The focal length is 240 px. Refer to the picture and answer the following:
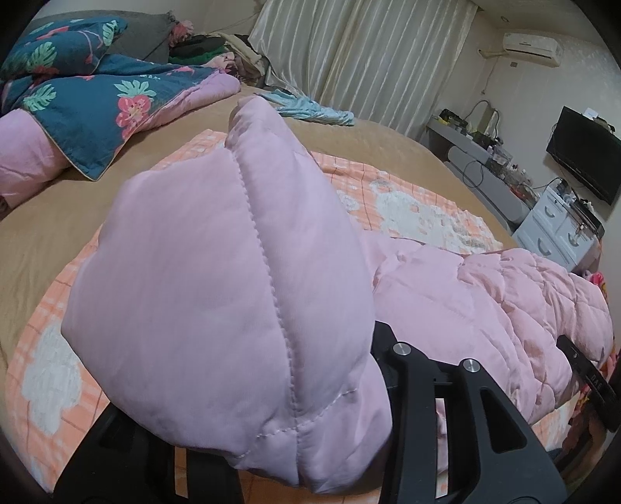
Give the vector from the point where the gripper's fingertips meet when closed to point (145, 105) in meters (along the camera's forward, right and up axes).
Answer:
(0.292, -0.422, 0.397)

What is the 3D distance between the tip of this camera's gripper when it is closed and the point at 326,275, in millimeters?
75

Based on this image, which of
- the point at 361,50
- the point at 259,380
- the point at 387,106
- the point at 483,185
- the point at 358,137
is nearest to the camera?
the point at 259,380

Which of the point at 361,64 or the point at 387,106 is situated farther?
the point at 387,106

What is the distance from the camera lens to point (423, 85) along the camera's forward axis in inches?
81.71

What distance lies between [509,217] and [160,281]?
1913mm

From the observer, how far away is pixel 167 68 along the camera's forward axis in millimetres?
696

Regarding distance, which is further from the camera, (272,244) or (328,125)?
(328,125)

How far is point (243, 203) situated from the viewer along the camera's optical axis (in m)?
0.060

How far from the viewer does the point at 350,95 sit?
2252 millimetres

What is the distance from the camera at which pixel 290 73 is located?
2.074 m

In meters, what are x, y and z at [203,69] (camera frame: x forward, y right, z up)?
(0.874, -0.544, 0.901)

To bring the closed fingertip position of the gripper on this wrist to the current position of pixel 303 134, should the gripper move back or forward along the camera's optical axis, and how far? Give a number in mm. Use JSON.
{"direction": "forward", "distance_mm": 649}

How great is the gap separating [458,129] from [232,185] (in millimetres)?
3150

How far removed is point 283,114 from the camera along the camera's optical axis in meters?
0.914

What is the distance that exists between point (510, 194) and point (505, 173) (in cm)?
48.9

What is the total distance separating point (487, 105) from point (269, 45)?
2547 mm

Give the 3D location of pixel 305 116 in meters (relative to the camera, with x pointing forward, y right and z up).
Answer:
(0.948, -0.021, 0.580)

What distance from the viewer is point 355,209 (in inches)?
19.76

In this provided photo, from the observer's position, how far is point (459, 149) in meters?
1.884

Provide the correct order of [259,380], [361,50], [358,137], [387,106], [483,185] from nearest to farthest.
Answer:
[259,380] → [358,137] → [483,185] → [361,50] → [387,106]

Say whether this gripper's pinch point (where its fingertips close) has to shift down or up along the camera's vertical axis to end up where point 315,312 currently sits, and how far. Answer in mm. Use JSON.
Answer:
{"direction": "up", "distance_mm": 19}

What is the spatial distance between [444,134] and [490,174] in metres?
0.926

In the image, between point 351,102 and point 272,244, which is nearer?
point 272,244

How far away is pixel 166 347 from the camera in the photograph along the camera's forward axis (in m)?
0.044

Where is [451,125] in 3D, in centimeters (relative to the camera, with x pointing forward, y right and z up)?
(223.9, 169.3, 146.2)
